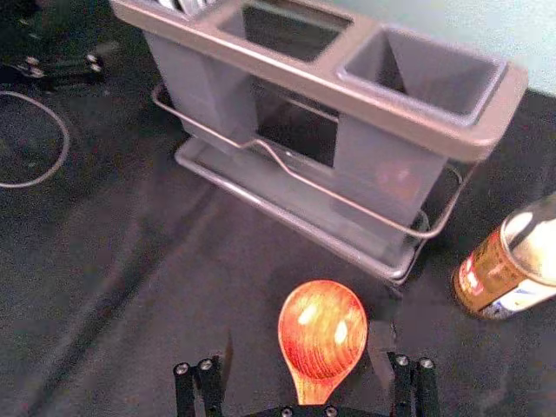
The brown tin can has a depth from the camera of 20 cm.
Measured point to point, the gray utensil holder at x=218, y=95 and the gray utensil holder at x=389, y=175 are 13 cm apart.
